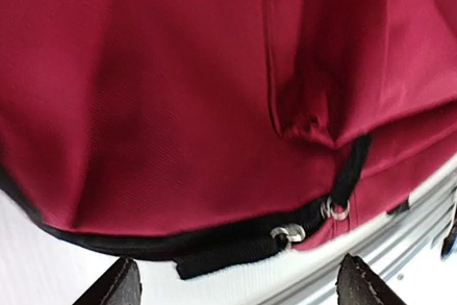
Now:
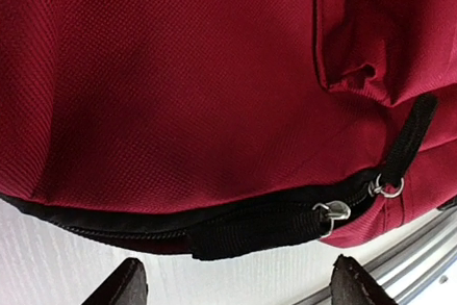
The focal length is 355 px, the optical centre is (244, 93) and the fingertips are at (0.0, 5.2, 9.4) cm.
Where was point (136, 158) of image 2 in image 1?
[138, 194]
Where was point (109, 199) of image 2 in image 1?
[121, 226]
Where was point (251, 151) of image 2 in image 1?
[224, 186]
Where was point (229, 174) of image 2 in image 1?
[209, 204]
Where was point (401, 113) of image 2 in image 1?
[344, 150]
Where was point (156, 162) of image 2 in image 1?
[152, 199]
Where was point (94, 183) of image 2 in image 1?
[108, 214]
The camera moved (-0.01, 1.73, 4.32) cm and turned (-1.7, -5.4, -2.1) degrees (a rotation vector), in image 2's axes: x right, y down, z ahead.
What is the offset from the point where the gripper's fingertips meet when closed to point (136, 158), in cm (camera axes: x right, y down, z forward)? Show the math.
Match in image 1: (138, 194)
Lens distortion: too large to triangulate
Depth by eye ≈ 10.4 cm
Right of the camera ≈ -3.3 cm
Down from the camera ≈ 2.0 cm
From the fingertips = (right, down, depth) - fingertips = (-3.3, 2.0, 10.4) - (0.0, 5.2, 9.4) = (-3.3, -3.2, 1.0) cm
Between the fingers? no
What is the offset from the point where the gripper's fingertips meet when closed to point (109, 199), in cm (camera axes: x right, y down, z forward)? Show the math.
Match in image 1: (121, 226)
Lens distortion: too large to triangulate
Depth by eye ≈ 9.7 cm
Right of the camera ≈ -4.0 cm
Down from the camera ≈ 3.1 cm
From the fingertips = (right, down, depth) - fingertips = (-4.0, 3.1, 9.7) - (0.0, 5.2, 9.4) = (-4.0, -2.1, 0.3) cm
Between the fingers? maybe
